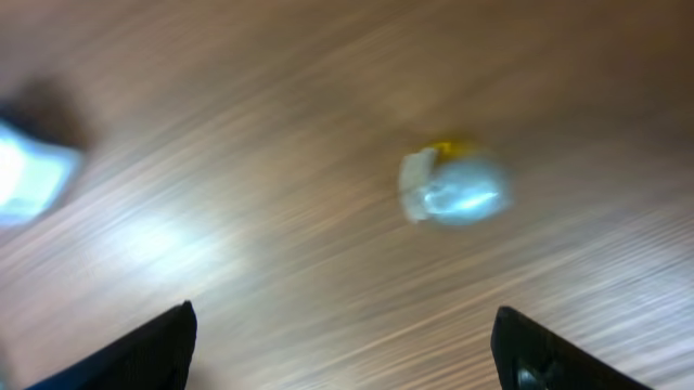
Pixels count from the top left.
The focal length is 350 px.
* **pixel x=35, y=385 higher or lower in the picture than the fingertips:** lower
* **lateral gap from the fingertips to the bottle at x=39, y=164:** left by 296 mm
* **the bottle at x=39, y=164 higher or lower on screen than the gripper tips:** higher
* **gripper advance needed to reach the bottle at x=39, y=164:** 244 mm
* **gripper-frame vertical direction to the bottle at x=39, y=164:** down
